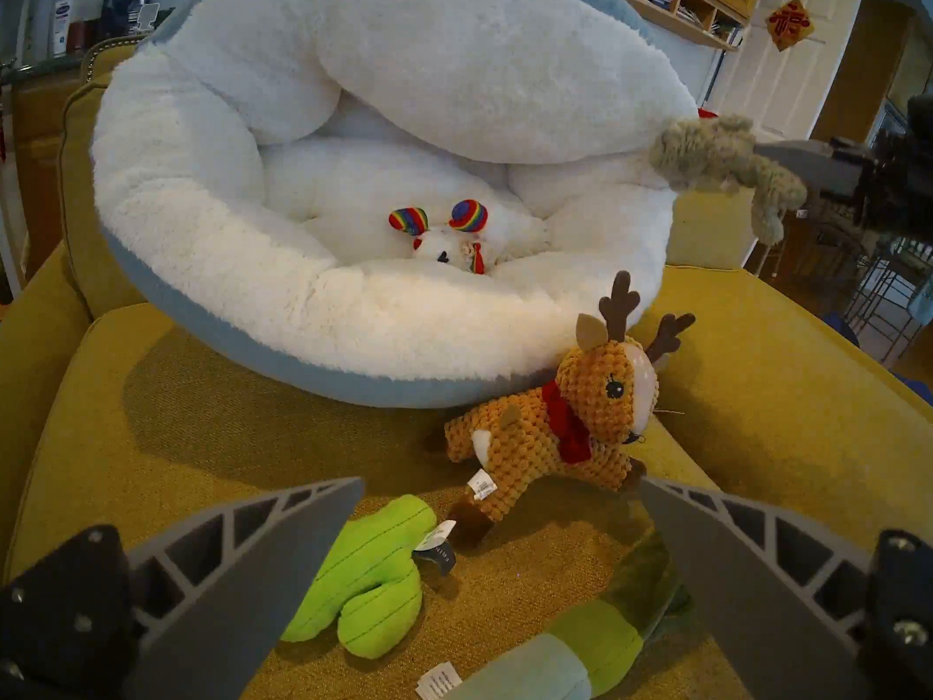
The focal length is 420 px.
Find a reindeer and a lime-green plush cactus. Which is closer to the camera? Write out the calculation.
Reindeer: pixel (569, 425), depth ≈ 27.9 cm
Lime-green plush cactus: pixel (366, 582), depth ≈ 21.0 cm
Depths: 21.0 < 27.9
Answer: lime-green plush cactus
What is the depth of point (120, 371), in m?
0.324
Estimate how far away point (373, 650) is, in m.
0.194
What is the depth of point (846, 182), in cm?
27.2
